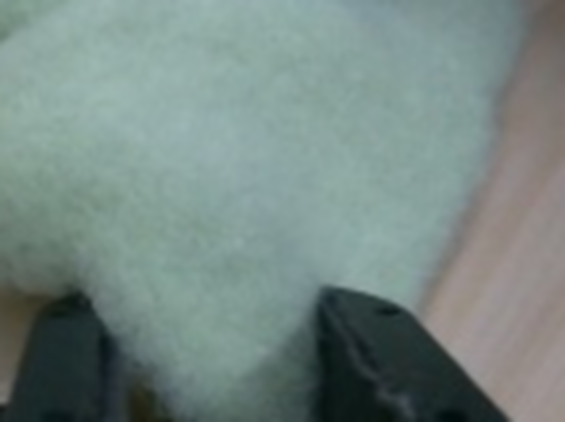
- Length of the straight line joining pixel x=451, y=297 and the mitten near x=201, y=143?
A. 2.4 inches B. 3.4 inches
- A. 2.4 inches
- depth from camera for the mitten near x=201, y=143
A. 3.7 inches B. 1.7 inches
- A. 3.7 inches
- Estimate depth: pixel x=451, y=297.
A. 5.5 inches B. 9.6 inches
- A. 5.5 inches
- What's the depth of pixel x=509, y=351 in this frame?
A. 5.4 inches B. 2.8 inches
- A. 5.4 inches
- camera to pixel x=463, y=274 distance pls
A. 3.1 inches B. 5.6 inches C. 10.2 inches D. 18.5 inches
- B. 5.6 inches
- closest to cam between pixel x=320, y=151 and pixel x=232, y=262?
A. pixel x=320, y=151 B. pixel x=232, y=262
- B. pixel x=232, y=262
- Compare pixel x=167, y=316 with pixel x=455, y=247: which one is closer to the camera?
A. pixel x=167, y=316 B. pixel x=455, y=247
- A. pixel x=167, y=316
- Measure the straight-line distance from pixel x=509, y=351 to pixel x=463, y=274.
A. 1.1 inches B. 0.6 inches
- B. 0.6 inches
